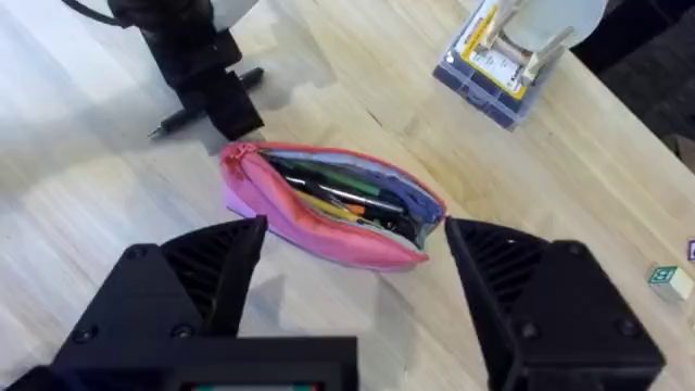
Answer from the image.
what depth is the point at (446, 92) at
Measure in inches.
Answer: approximately 20.6 inches
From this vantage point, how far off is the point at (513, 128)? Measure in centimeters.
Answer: approximately 52.6 centimeters
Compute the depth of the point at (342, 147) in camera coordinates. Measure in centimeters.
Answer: approximately 47.0 centimeters
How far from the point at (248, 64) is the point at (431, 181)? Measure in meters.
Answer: approximately 0.260 meters
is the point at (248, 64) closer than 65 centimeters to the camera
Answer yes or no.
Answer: yes
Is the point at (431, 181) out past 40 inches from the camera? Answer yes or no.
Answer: no
